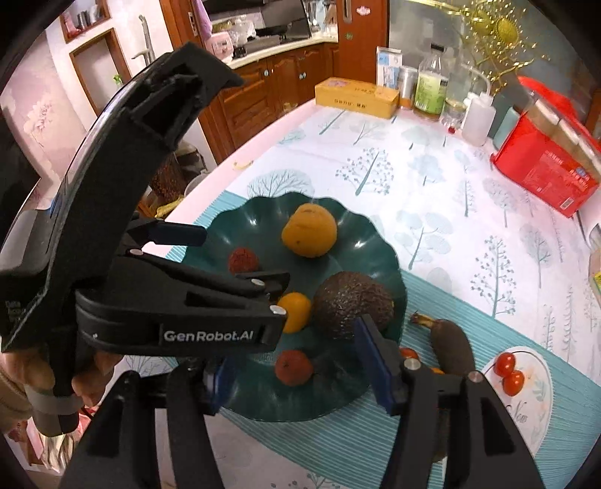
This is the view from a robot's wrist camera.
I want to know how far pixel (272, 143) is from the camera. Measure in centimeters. 37.3 centimeters
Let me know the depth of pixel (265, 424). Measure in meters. 0.170 meters
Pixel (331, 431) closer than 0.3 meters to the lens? Yep
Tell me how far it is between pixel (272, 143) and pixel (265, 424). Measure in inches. 16.2 inches
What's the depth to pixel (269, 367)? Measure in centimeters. 19.2 centimeters
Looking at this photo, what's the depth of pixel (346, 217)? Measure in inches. 9.7 inches
